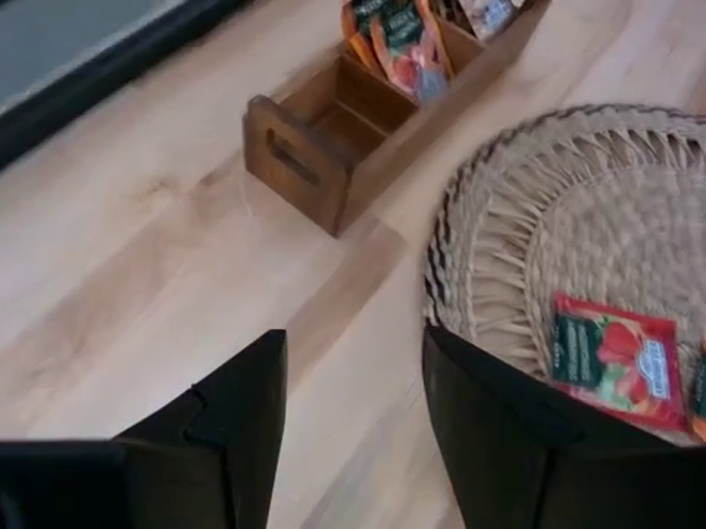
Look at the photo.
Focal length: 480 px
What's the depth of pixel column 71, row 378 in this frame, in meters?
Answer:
0.225 m
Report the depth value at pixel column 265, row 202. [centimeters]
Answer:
29.3 cm
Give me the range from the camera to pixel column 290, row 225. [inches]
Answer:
11.4 in
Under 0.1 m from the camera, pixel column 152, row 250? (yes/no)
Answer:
no
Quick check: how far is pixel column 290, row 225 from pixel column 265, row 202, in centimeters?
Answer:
2.3 cm
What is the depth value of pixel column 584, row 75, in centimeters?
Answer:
40.1 cm
